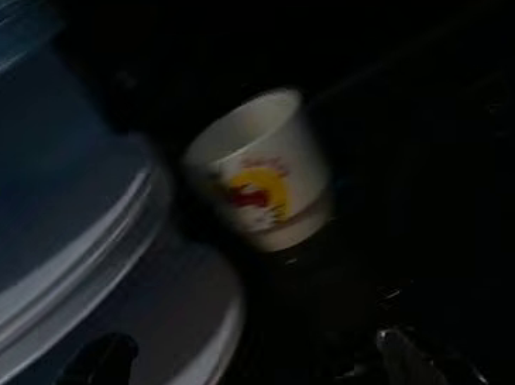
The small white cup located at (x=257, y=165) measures 3.1 inches across.
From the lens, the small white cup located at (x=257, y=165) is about 14.5 inches away.
